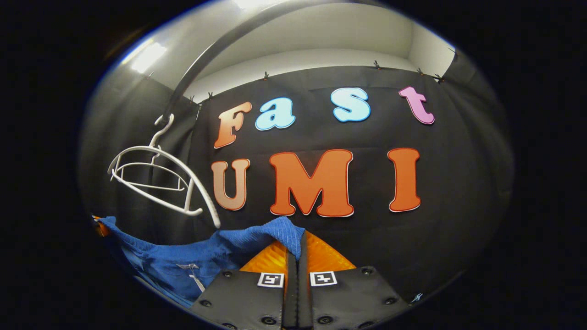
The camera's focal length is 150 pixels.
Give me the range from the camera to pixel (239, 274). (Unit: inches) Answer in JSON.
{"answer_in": 2.4}
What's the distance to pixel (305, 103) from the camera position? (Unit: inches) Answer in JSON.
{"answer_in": 27.9}
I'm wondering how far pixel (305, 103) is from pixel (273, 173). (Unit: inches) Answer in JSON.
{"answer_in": 17.6}
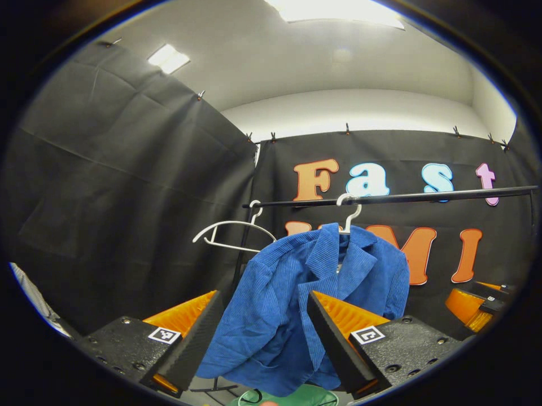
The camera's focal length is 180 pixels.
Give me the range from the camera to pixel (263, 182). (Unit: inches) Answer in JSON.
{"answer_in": 51.1}
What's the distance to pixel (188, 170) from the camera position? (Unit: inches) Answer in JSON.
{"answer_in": 32.3}
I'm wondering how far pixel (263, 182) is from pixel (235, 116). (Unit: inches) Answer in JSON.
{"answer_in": 90.1}
